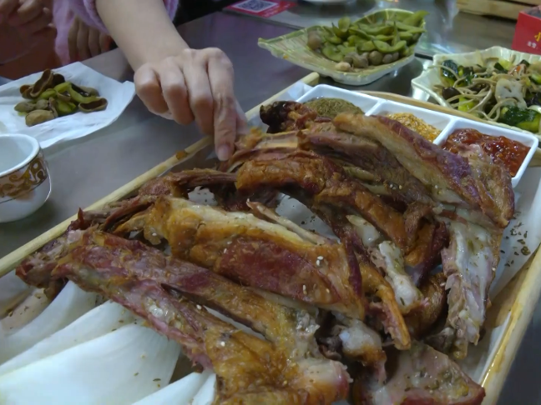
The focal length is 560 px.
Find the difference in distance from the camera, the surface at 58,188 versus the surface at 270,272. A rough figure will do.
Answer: 16 cm
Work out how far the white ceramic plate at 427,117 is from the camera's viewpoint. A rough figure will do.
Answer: 60 cm
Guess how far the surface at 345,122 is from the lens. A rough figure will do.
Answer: 43 cm
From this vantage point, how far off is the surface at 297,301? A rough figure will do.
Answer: 36 cm
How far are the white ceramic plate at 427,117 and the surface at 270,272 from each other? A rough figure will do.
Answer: 31 cm
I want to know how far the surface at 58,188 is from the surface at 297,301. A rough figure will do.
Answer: 30 cm
